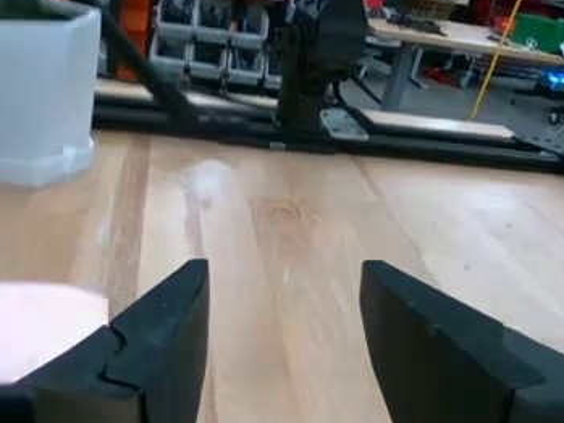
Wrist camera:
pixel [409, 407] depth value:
8.6cm
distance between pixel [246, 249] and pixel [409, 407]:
33.3cm
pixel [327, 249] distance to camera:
43.9cm
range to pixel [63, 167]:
44.4cm
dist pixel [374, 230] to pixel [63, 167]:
28.4cm
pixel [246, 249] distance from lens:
41.5cm
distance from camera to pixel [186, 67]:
207.6cm
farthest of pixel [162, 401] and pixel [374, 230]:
Pixel [374, 230]
